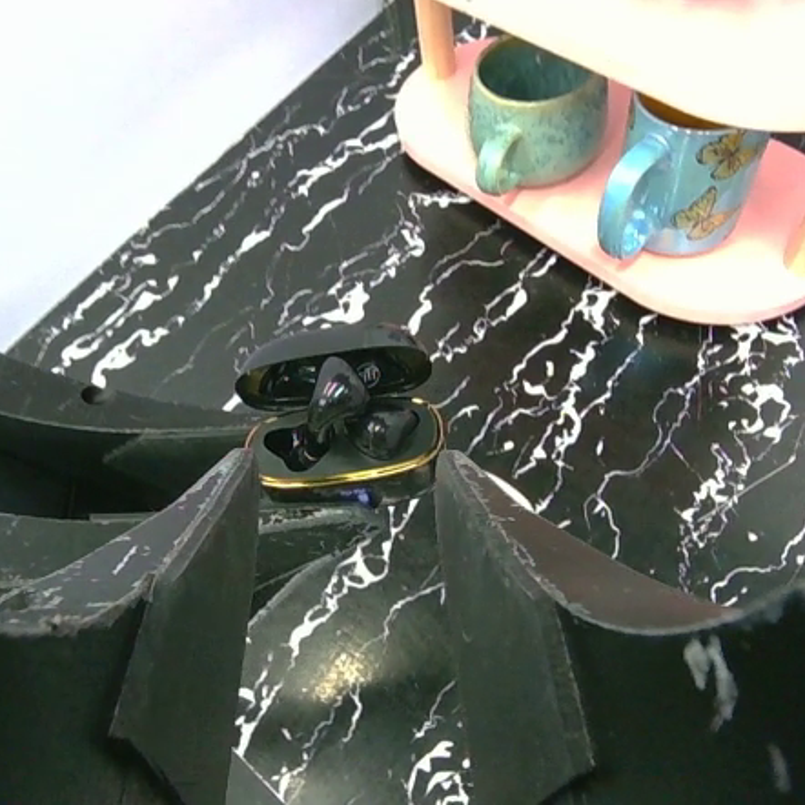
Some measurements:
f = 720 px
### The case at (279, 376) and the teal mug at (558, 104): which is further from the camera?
the teal mug

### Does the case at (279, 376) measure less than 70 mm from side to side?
yep

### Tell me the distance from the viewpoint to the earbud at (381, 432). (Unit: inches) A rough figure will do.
7 in

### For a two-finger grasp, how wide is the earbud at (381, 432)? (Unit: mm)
13 mm

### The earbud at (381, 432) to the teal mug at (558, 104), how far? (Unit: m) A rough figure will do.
0.39 m

